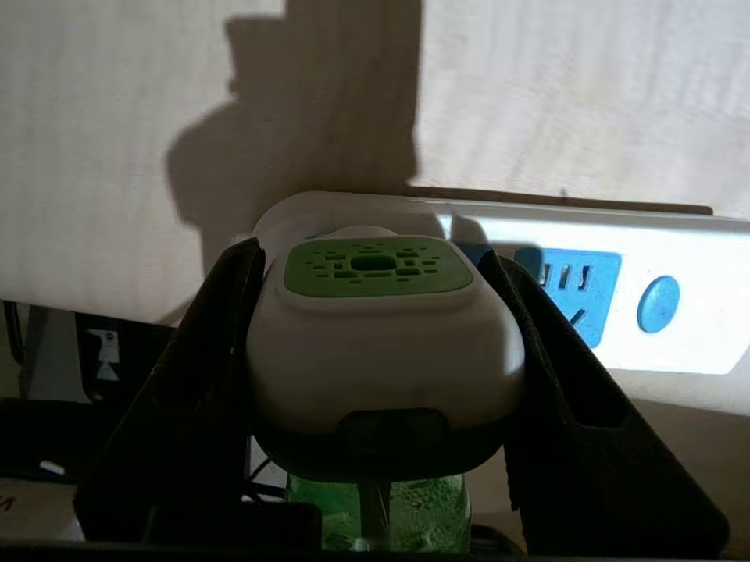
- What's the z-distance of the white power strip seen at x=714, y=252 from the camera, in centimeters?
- The depth is 17 centimeters.
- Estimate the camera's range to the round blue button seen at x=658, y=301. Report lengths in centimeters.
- Roughly 18 centimeters from the viewpoint.
